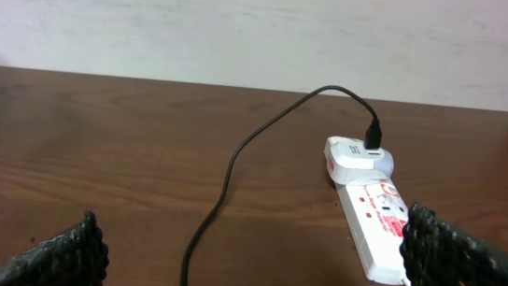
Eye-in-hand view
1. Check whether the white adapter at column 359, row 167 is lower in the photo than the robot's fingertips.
no
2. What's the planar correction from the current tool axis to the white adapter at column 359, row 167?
11.8 cm to the right, 9.6 cm down
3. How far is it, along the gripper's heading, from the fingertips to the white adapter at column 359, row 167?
about 20.9 cm
